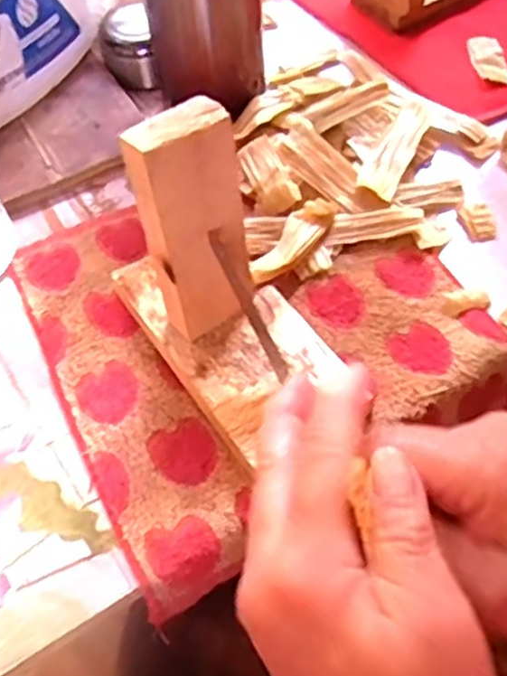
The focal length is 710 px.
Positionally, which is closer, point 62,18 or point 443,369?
point 443,369

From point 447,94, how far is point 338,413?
1.129 ft

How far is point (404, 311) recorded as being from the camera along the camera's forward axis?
0.40 meters

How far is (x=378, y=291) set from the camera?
40.9 cm

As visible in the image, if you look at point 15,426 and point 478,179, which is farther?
point 478,179

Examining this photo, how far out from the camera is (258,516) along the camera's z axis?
24.4 centimetres

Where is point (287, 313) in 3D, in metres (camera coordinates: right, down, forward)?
(0.019, -0.013, 0.384)

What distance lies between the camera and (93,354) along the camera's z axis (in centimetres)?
39.3

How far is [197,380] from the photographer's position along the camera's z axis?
360 millimetres

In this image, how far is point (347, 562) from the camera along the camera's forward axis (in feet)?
0.70

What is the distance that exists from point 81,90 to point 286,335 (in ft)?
0.84

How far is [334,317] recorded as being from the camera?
401 millimetres

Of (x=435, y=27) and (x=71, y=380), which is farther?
(x=435, y=27)

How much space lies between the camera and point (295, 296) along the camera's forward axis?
1.343 ft

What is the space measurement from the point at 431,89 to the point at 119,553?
1.237 ft

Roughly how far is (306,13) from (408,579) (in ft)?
1.60

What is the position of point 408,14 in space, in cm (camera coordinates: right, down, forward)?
(11.4, -23.6, 52.2)

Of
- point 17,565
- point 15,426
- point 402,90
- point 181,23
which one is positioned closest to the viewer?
point 17,565

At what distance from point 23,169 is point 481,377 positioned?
12.27 inches

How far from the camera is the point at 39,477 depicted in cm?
35.8

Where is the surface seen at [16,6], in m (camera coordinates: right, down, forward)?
(-0.146, -0.205, 0.446)

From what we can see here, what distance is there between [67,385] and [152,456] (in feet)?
0.21

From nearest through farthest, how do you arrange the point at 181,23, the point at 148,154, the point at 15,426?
the point at 148,154, the point at 15,426, the point at 181,23
